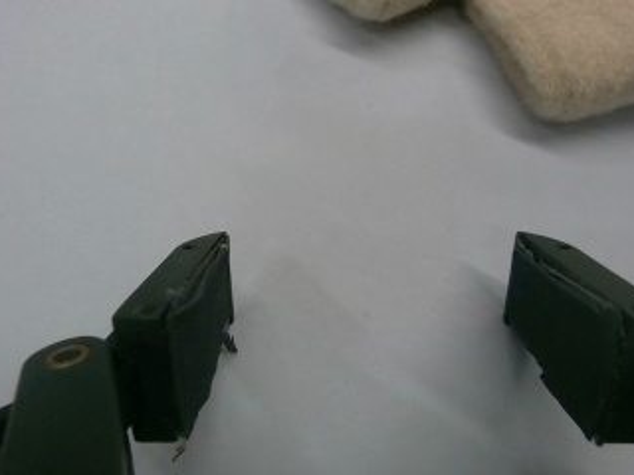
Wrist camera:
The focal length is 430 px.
The point at (88, 349) is how far from the camera, in cm?
6.3
Estimate the distance between the camera and the point at (555, 386). [cm]
7.5
In terms of depth, which comes first from the camera: the point at (339, 382) or the point at (296, 192)?
point at (339, 382)
Distance between the point at (607, 285) and the point at (389, 125) please
[cm]
8.7
